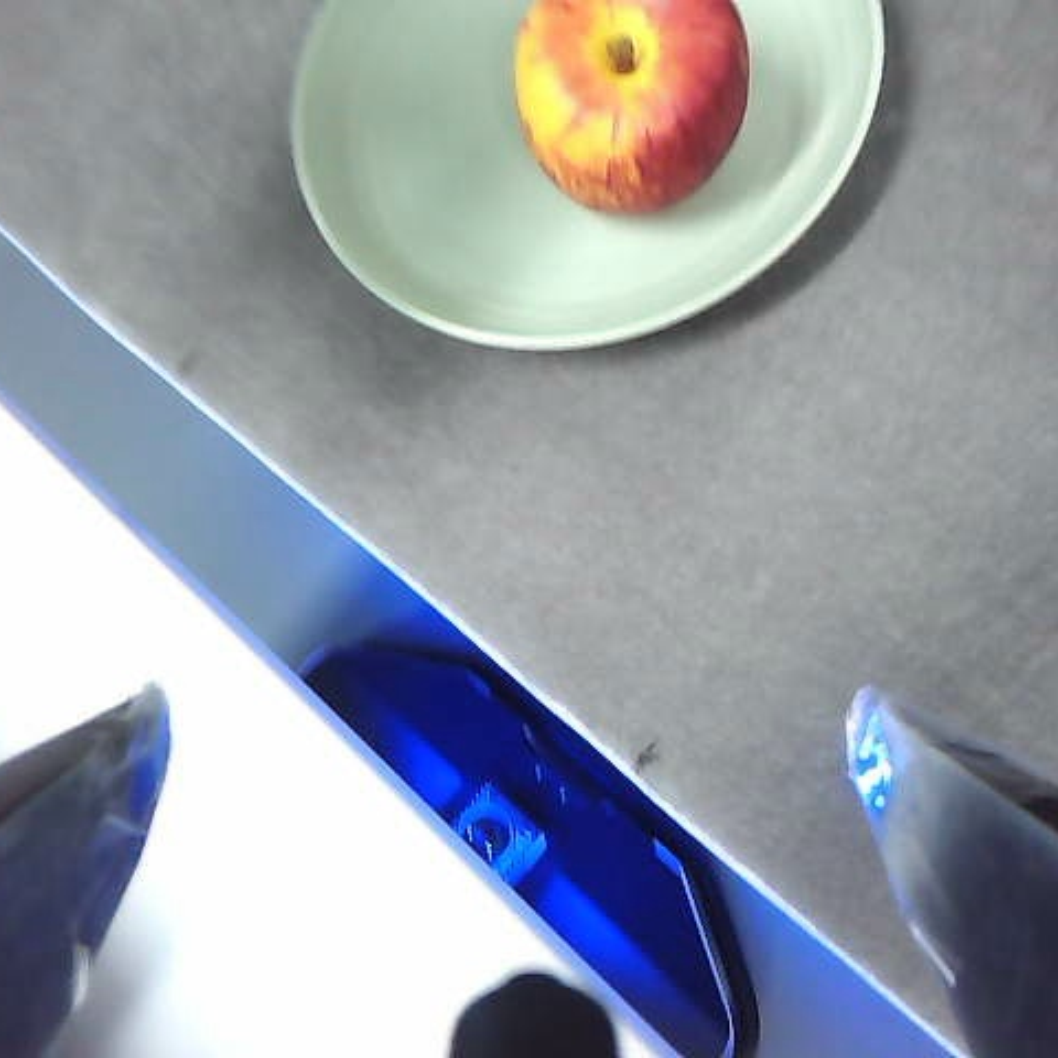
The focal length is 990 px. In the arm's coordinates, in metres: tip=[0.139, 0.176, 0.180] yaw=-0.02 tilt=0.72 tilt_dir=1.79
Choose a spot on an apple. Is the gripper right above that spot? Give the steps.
Apple: at (629, 87)
Going straight down, the gripper lands at: (627, 795)
Error right in the picture ≈ 0.011 m
Error up in the picture ≈ 0.190 m
Picture right, in the arm's axes = (cos(yaw), sin(yaw)) = (cos(-0.02), sin(-0.02)) = (1.000, -0.020)
Picture up, in the arm's axes = (-sin(yaw), cos(yaw)) = (0.020, 1.000)
Move = error right * picture right + error up * picture up = 0.011 * (1.000, -0.020) + 0.190 * (0.020, 1.000) = (0.015, 0.190) m
Goal = tip + move = (0.139, 0.176) + (0.015, 0.190) = (0.154, 0.366) m
Distance to move = sqrt(0.015^2 + 0.190^2) = 0.191 m
Lined up (within 0.02 m)? 0.191 >= 0.02, so no
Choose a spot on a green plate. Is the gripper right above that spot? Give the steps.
Green plate: at (428, 197)
Going straight down, the gripper lands at: (627, 795)
Error right in the picture ≈ -0.068 m
Error up in the picture ≈ 0.213 m
Picture right, in the arm's axes = (cos(yaw), sin(yaw)) = (cos(-0.02), sin(-0.02)) = (1.000, -0.020)
Picture up, in the arm's axes = (-sin(yaw), cos(yaw)) = (0.020, 1.000)
Move = error right * picture right + error up * picture up = -0.068 * (1.000, -0.020) + 0.213 * (0.020, 1.000) = (-0.064, 0.214) m
Goal = tip + move = (0.139, 0.176) + (-0.064, 0.214) = (0.075, 0.390) m
Distance to move = sqrt((-0.064)^2 + 0.214^2) = 0.223 m
Lined up (within 0.02 m)? 0.223 >= 0.02, so no
